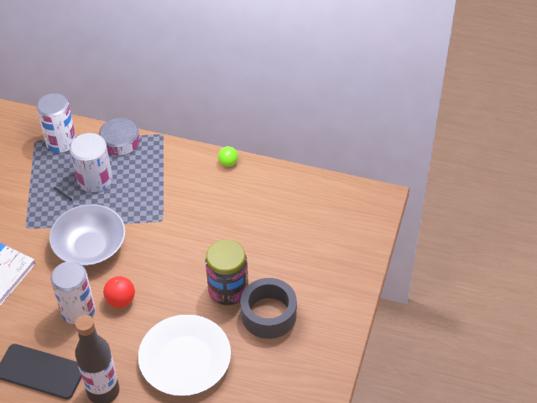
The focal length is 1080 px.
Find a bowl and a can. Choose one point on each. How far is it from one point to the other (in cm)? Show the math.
Bowl: at (87, 234), depth ≈ 217.4 cm
Can: at (72, 291), depth ≈ 195.8 cm
Offset across the image ≈ 9.7 cm
Depth offset = 217.4 − 195.8 = 21.6 cm
Total distance = √(offset across the image² + depth offset²) = √(9.7² + 21.6²) = 23.7 cm
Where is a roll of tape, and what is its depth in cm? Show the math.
Position in the image: (264, 292)
Edge pixels: (268, 278), (268, 338)
Size in pixels = 338 − 278 = 60 px
True size ≈ 11.5 cm
Distance = focal length × true size / size in pixels = 1080 × 11.5 / 60 = 207.0 cm
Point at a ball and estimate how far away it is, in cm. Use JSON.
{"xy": [227, 156], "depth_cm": 225.4}
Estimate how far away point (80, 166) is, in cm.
218.2
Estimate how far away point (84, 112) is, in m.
2.843
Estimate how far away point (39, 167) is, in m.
2.291
